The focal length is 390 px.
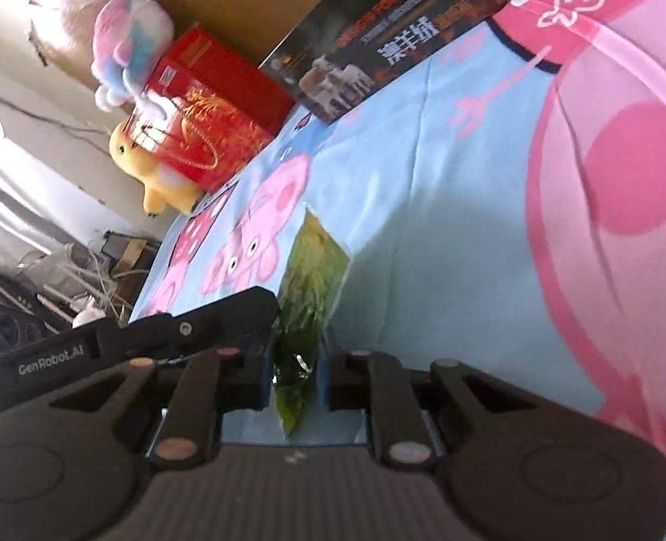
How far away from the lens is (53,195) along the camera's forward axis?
83.9 cm

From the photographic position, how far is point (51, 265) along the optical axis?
822mm

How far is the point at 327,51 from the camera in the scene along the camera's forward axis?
10.72 inches

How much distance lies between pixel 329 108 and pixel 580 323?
28.8cm

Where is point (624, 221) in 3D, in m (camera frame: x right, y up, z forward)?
(0.081, 0.011, 0.087)

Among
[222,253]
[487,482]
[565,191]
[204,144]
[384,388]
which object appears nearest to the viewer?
[487,482]

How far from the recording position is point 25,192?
0.889 metres

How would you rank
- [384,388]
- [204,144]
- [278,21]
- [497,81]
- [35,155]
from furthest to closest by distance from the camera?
[35,155], [204,144], [278,21], [497,81], [384,388]

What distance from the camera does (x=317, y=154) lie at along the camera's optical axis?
0.316 m

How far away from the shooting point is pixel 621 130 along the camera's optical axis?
0.318 feet

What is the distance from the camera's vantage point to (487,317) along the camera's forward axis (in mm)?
115

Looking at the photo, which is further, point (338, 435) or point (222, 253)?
point (222, 253)

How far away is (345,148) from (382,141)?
0.049m

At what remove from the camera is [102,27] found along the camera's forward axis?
1.310ft

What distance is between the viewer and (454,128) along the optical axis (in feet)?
0.582

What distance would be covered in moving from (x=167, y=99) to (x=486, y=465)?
0.570 meters

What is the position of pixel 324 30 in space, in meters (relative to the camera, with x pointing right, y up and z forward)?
(-0.003, 0.177, 0.256)

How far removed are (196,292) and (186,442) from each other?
34.4cm

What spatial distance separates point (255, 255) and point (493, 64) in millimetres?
216

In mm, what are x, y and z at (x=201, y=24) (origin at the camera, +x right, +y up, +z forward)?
(-190, 368, 487)

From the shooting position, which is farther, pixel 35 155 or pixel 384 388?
pixel 35 155

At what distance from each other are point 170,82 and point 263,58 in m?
0.148

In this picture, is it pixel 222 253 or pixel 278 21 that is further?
pixel 278 21
